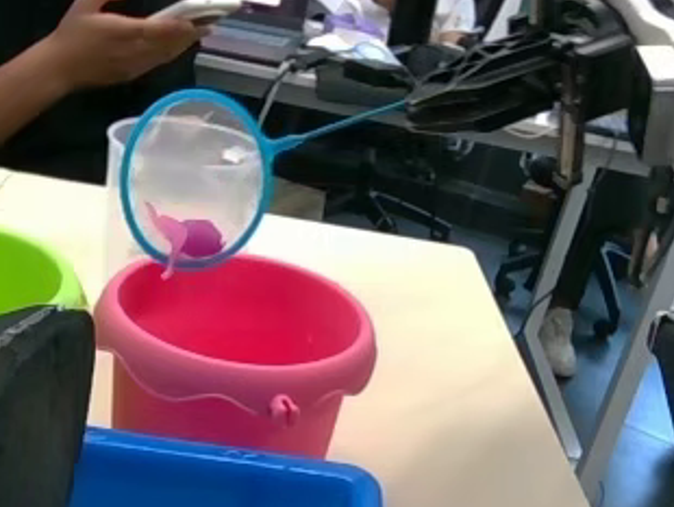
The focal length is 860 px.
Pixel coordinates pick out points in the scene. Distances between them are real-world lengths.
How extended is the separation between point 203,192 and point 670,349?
12.27 inches

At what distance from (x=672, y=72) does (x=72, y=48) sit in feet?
2.33

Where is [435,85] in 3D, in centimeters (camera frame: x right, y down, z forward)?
(4.6, -7.9, 40.8)

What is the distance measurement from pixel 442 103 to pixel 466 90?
13mm

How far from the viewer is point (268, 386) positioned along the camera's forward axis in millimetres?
309

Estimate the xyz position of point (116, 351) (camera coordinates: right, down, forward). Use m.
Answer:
(-0.087, 0.038, 0.333)

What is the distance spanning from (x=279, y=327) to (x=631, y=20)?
213mm

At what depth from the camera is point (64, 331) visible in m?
0.09

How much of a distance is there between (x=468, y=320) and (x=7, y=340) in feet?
1.74

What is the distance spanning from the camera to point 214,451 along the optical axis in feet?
0.91

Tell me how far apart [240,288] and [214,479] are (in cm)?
12.5

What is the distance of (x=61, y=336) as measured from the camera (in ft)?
0.29

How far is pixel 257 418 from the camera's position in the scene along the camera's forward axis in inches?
12.43

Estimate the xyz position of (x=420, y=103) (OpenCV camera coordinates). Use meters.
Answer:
(0.039, -0.070, 0.404)

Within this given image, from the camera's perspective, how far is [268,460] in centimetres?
27.7

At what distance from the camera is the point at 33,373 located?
79 mm

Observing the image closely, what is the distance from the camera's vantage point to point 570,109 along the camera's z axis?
0.39m

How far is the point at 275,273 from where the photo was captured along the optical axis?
380mm
